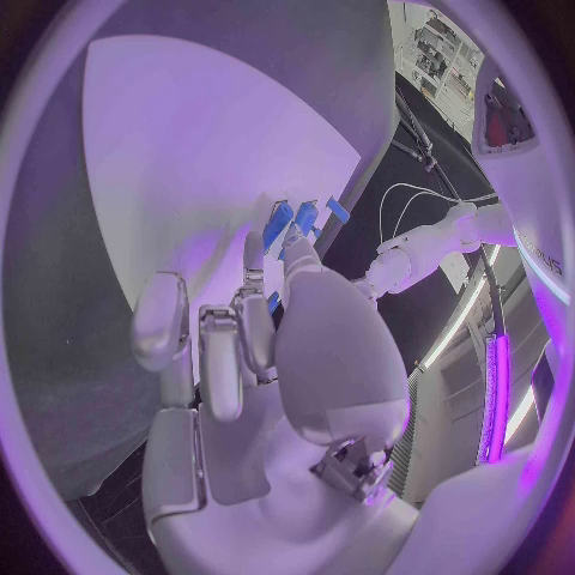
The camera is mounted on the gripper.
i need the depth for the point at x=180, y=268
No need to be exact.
around 95 mm
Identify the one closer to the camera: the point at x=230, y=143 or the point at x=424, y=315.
the point at x=230, y=143
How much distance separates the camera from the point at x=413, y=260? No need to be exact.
around 319 mm
